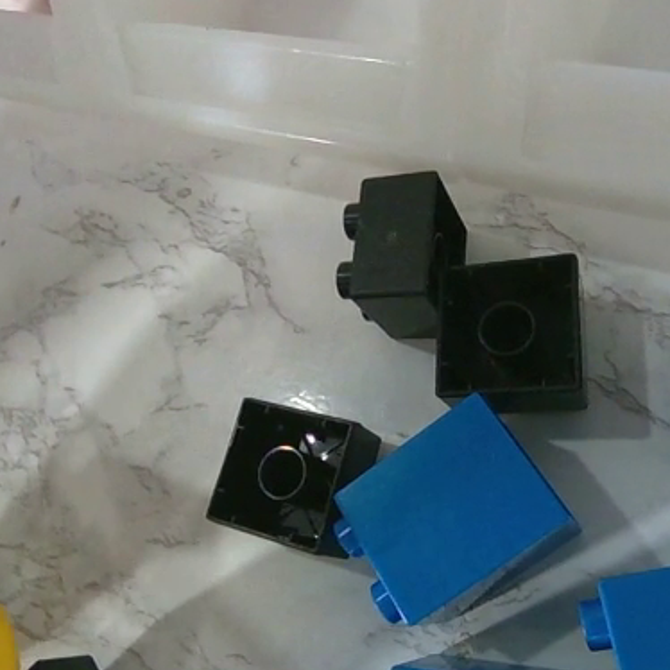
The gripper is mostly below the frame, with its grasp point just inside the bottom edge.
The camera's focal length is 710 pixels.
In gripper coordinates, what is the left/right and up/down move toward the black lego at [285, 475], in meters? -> left by 0.019 m and down by 0.021 m
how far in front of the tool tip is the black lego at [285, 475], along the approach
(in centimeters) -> 7.4 cm
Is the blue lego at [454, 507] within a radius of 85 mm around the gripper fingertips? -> yep
